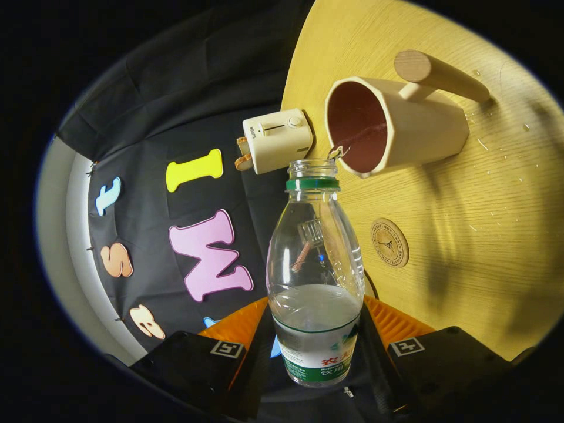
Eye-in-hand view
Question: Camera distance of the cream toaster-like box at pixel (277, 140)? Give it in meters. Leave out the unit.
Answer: 0.417

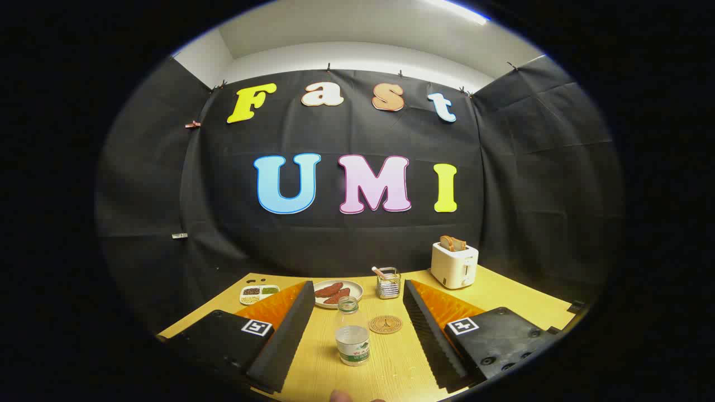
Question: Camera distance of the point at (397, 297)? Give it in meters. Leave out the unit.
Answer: 0.537

